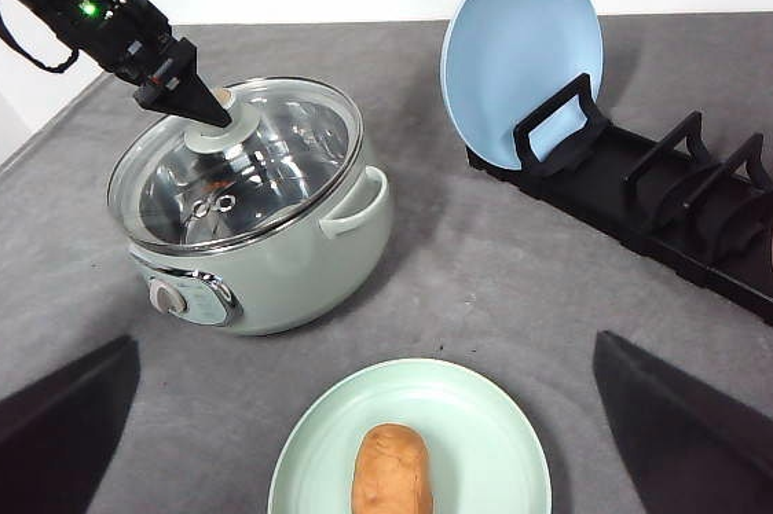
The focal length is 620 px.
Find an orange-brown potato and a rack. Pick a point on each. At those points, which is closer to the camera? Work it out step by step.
Orange-brown potato: pixel (392, 505), depth: about 40.4 cm
Rack: pixel (632, 184), depth: about 52.8 cm
Depths: 40.4 < 52.8
Answer: orange-brown potato
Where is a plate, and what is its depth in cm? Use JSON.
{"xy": [524, 33], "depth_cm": 62.8}
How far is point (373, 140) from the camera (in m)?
0.762
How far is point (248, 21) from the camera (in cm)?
109.6
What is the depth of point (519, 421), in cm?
45.3
